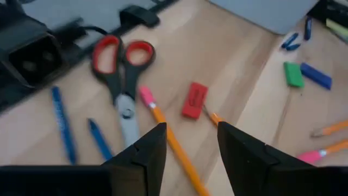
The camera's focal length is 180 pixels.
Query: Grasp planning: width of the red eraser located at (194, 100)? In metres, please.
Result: 0.020 m
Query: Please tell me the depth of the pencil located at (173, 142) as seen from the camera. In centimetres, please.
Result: 16.6 cm
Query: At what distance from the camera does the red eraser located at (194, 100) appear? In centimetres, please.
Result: 19.4 cm
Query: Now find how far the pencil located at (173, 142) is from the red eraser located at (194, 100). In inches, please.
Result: 2.1 in
